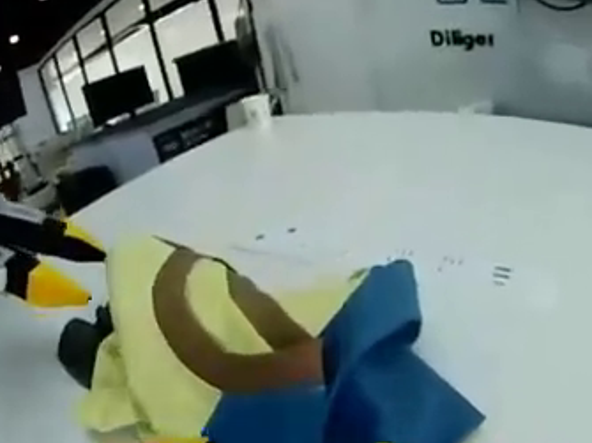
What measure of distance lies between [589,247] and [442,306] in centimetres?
17.3

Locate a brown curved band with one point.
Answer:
[205,339]

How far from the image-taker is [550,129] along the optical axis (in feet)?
1.985

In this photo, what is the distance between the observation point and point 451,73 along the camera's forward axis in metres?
2.170

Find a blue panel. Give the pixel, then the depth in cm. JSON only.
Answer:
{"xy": [338, 417], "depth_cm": 16.1}

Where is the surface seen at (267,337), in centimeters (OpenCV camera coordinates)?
(-1.5, 6.4, 19.8)

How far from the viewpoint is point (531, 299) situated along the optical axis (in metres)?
0.233

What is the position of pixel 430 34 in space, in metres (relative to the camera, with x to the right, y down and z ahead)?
(0.874, -1.249, 2.128)

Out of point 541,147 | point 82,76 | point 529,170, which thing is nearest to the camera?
point 529,170

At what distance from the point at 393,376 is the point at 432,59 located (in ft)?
8.135

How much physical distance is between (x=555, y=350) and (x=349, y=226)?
0.776 ft

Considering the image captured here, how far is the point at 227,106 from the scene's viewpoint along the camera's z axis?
8.033 feet

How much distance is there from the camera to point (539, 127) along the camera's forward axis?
628 millimetres

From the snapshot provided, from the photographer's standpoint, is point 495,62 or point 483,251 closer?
point 483,251

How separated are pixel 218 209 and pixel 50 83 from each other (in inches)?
260.94

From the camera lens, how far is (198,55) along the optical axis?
351.7cm

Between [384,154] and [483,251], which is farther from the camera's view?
[384,154]

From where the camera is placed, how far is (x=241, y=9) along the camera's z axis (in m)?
2.311

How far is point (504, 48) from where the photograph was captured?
6.237 feet
